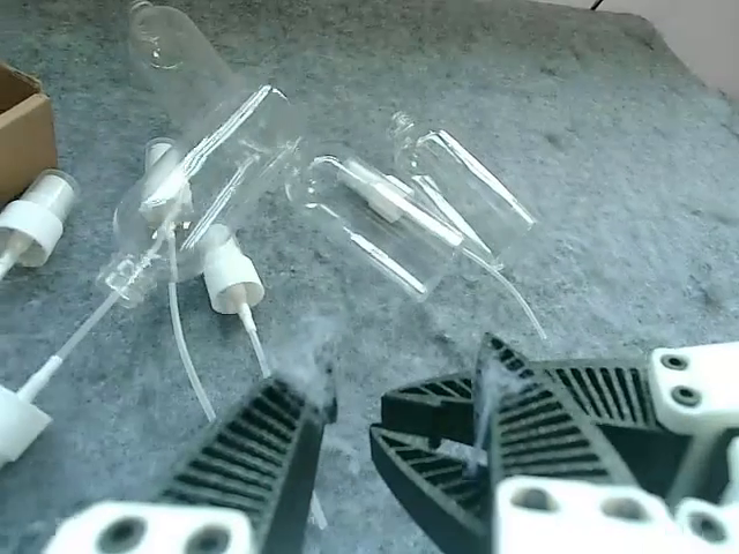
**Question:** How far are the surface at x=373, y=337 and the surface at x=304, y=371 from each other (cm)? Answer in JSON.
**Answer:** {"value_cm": 13.8}

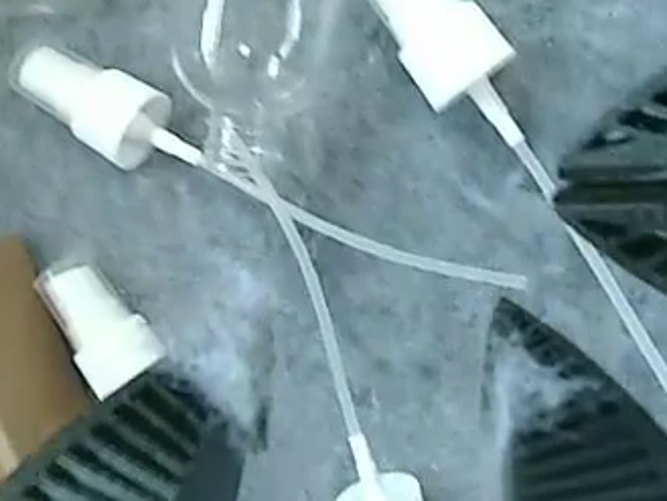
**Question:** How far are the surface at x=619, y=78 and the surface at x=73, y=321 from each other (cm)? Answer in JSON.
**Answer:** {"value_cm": 15.3}

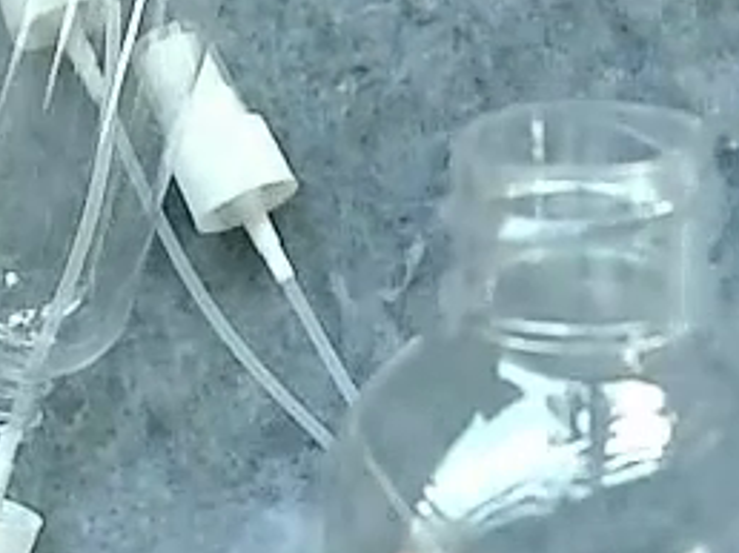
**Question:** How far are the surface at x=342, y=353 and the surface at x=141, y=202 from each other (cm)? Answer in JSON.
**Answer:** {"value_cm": 5.6}

